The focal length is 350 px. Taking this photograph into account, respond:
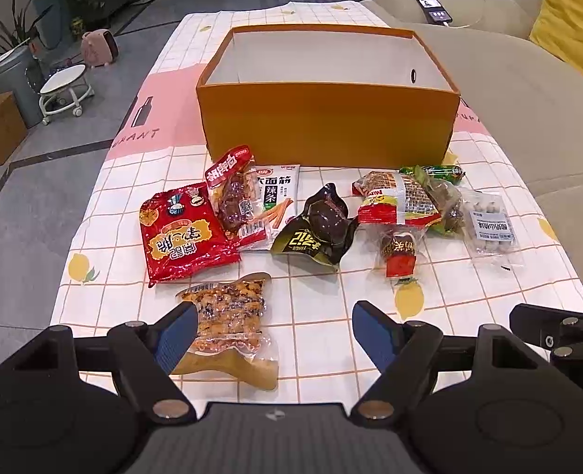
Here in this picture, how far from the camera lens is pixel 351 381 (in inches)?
10.39

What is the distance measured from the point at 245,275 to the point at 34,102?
163.6cm

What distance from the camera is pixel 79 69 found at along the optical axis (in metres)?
1.278

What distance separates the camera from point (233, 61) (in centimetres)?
49.1

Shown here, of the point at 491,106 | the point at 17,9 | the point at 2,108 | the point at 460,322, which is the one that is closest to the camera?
the point at 460,322

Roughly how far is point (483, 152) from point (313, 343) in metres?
0.364

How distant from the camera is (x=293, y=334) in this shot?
291 mm

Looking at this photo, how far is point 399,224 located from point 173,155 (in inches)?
12.02

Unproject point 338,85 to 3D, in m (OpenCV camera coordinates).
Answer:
(0.049, -0.154, 0.330)

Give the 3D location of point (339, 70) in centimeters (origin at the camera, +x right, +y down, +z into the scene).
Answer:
(8.0, -26.9, 51.8)

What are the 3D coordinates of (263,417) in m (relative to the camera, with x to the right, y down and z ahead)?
(-0.005, 0.034, 0.059)

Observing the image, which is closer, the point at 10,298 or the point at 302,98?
the point at 302,98

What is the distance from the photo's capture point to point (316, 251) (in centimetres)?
30.0

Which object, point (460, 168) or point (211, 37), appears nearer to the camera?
point (460, 168)

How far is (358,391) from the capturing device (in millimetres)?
258

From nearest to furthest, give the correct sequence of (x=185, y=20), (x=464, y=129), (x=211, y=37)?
(x=464, y=129), (x=211, y=37), (x=185, y=20)

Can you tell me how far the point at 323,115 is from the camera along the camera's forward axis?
0.361 metres

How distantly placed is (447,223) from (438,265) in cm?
4.5

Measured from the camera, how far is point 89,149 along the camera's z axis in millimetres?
1143

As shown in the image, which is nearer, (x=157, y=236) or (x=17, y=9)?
(x=157, y=236)

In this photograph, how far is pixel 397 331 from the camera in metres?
0.105

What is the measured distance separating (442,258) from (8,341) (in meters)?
0.996

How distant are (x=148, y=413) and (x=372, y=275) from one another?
0.288 meters
